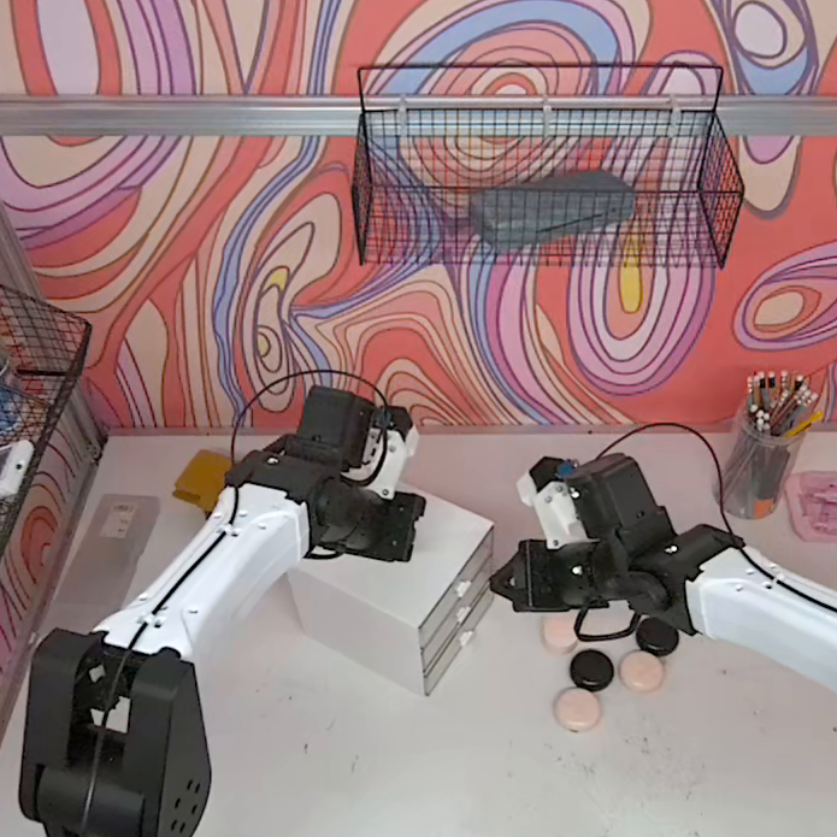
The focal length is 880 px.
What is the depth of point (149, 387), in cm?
120.7
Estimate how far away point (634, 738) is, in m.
0.94
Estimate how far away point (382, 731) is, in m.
0.96
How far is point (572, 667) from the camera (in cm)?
98.2
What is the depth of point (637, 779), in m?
0.92
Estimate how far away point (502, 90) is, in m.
0.92
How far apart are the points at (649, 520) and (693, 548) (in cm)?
5.5
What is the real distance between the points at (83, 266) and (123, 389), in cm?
19.2
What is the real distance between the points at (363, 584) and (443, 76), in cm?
52.8
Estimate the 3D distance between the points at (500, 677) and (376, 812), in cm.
19.4
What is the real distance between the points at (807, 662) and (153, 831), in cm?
41.9
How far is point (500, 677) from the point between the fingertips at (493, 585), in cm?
12.9
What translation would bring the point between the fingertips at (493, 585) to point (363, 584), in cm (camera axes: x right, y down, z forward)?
-13.2, -0.3, -1.8
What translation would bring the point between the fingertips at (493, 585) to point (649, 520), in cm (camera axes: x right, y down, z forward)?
12.6, -6.9, -17.6
